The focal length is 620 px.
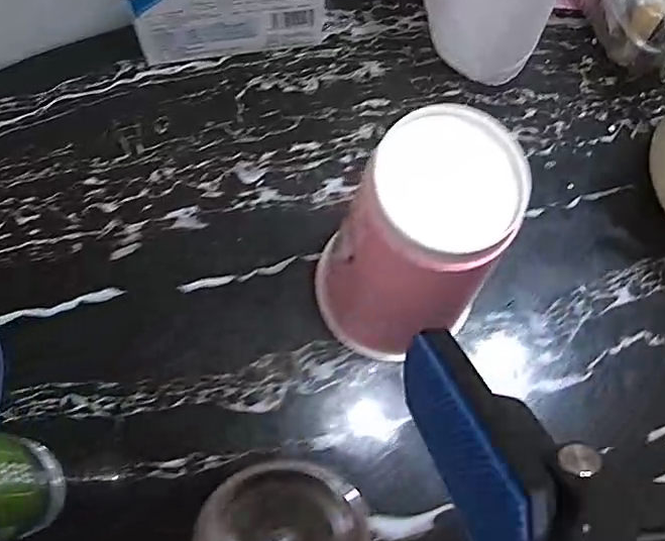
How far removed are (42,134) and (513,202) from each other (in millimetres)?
297

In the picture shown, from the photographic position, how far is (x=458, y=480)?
0.099 meters

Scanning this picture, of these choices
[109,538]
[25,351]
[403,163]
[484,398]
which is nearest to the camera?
[484,398]

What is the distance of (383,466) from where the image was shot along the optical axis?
318 mm

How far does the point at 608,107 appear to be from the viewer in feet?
1.299

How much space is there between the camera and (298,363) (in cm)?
33.2

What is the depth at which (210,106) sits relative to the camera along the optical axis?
14.84 inches

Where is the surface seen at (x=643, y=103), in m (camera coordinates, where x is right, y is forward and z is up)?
(0.230, 0.398, 0.107)

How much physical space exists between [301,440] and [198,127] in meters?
0.199

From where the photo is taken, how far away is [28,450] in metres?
0.276

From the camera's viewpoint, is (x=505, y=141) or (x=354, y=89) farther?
(x=354, y=89)

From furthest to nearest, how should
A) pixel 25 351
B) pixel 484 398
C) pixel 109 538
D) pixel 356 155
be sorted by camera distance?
pixel 356 155 → pixel 25 351 → pixel 109 538 → pixel 484 398

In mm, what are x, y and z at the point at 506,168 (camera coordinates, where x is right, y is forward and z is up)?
(66, 224, 36)

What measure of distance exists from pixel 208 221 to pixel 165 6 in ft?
0.428

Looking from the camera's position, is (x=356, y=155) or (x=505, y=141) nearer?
(x=505, y=141)

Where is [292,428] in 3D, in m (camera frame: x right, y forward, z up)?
(-0.019, 0.321, -0.084)

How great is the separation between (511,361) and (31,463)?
10.06 inches

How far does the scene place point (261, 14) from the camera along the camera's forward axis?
0.356 metres

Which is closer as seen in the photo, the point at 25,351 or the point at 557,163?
the point at 25,351

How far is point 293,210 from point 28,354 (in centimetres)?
17.4

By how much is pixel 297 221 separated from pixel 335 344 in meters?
0.075

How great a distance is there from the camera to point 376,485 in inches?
12.39

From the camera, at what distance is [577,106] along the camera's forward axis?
393 millimetres
